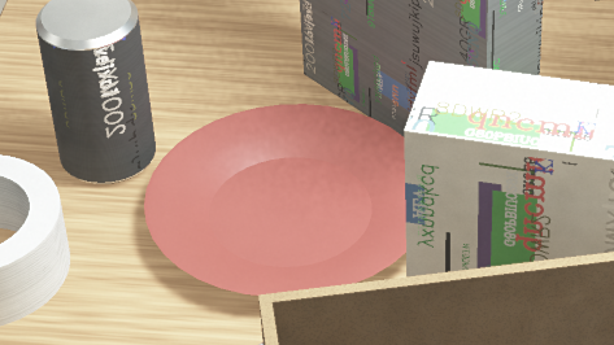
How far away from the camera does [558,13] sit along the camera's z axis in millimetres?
1375

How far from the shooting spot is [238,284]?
1.148 m

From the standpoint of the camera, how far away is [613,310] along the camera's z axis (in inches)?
37.50

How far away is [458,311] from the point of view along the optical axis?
0.939m

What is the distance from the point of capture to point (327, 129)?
4.149 ft

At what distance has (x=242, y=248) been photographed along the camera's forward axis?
1.191 m

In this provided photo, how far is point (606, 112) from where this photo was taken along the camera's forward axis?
0.968m

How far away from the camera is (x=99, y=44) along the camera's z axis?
3.846 ft
